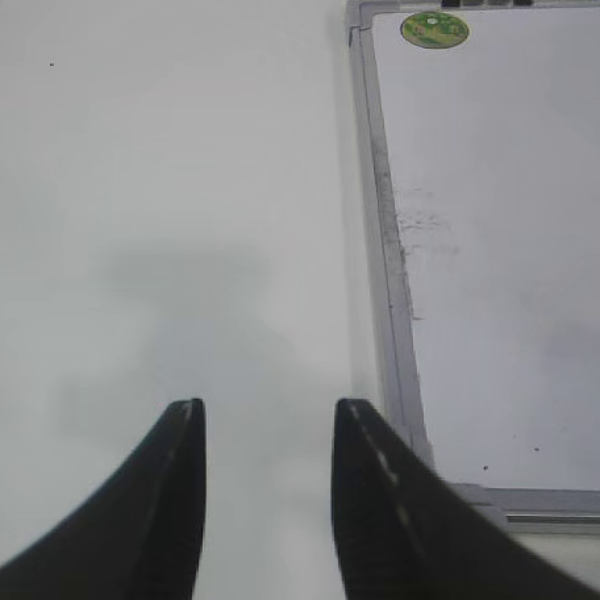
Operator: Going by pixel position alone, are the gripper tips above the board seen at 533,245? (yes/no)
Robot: No.
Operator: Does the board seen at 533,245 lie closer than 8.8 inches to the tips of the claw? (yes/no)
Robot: No.
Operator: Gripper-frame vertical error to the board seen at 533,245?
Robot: Down: 2.0 inches.
